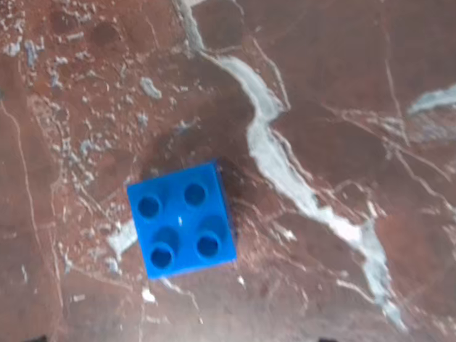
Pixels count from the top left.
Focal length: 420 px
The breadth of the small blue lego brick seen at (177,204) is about 32 mm.
